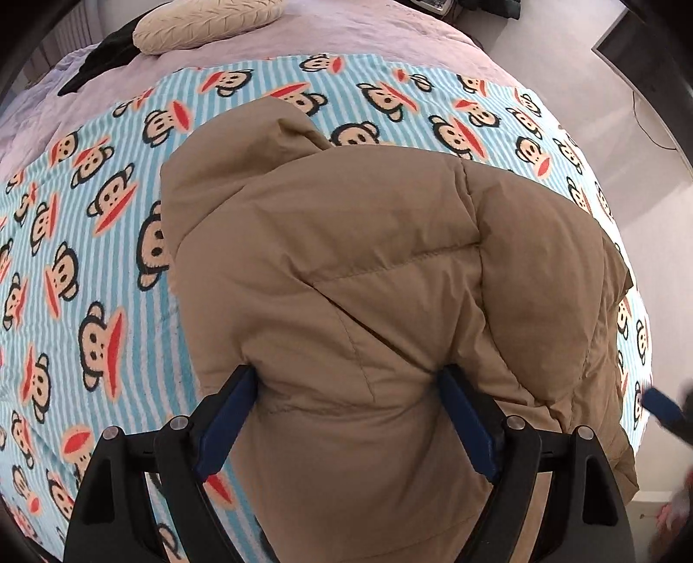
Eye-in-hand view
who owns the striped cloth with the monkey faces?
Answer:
I can't tell from the photo who owns it.
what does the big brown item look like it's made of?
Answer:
It seems to be a smooth, padded fabric with stitched seams, probably a synthetic like nylon.
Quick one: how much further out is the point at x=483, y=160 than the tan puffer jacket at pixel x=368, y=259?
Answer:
Looks like 19.0cm.
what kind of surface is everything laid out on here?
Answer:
It looks like a bed or similar soft surface covered with patterned fabric.
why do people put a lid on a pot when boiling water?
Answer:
The lid traps heat and steam, so the water boils faster.
